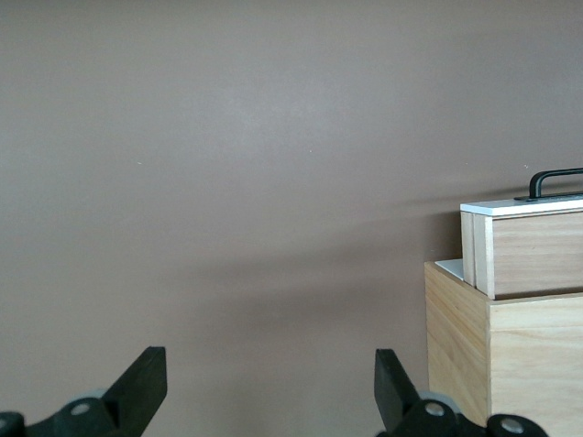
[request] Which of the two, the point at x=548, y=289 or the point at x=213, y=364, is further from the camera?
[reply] The point at x=213, y=364, by depth.
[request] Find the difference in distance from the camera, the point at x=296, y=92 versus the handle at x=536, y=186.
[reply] Just about 13.0 cm.
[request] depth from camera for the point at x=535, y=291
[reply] Approximately 45.4 cm.
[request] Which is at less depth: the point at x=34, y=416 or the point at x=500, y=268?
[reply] The point at x=500, y=268 is closer to the camera.
